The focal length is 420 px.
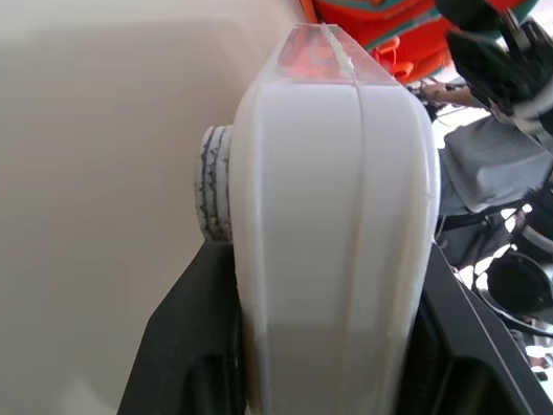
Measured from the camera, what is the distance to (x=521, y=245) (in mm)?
395

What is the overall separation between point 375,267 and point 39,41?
12.5 cm

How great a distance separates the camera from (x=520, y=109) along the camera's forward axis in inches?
11.51

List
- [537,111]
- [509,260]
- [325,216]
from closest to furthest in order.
[325,216]
[537,111]
[509,260]

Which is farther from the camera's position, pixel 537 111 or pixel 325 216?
pixel 537 111

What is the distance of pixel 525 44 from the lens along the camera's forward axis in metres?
0.27

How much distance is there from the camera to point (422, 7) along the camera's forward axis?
1.217ft

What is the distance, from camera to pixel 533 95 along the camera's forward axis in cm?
28.2

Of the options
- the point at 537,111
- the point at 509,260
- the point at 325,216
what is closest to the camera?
the point at 325,216

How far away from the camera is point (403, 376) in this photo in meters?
0.06

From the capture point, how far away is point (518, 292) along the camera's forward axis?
391mm

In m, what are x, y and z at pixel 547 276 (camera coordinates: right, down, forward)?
(0.246, 0.062, 0.373)

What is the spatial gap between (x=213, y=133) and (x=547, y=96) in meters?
0.29

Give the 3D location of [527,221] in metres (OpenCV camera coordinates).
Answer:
(0.238, 0.013, 0.390)

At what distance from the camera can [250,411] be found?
0.07 meters

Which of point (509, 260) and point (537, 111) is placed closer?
point (537, 111)

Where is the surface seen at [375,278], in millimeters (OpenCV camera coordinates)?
(13, 10, 56)

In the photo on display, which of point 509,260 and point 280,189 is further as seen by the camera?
point 509,260

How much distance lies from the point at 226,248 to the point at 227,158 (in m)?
0.02

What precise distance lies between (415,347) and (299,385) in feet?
0.06

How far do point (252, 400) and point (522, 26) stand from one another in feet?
1.02

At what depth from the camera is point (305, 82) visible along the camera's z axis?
0.06m

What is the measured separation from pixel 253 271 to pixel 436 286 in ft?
0.10
